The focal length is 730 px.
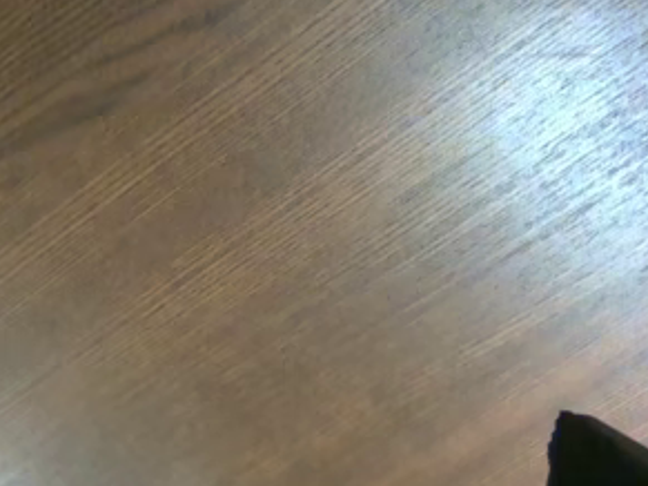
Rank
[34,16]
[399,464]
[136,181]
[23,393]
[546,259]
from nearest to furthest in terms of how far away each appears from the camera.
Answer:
1. [34,16]
2. [136,181]
3. [23,393]
4. [546,259]
5. [399,464]

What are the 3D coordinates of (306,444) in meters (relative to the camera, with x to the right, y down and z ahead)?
(-0.010, 0.092, 0.342)

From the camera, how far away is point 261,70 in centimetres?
25.2

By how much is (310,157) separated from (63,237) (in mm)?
98

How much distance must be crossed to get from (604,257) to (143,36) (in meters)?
0.210

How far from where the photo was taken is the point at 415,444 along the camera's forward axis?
0.357 meters

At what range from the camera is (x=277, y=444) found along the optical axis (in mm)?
338

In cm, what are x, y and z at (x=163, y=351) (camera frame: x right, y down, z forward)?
(-6.7, 4.5, 29.9)

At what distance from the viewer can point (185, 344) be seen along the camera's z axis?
300mm

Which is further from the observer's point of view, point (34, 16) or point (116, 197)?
point (116, 197)

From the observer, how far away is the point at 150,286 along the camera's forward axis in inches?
11.12

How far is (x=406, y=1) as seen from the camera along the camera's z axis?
25.4cm

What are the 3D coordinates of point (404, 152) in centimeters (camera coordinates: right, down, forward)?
(2.9, -3.4, 28.2)

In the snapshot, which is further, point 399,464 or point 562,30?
point 399,464

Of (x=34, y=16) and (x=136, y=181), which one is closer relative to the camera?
(x=34, y=16)

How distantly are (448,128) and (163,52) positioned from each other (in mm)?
110

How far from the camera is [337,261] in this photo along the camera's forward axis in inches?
11.74

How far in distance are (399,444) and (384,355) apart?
2.10 inches

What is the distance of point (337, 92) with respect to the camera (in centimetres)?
26.3

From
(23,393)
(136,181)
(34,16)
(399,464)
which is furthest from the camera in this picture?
(399,464)

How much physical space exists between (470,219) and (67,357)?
0.172 metres

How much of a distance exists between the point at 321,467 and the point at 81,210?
0.563ft

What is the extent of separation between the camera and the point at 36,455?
310 mm
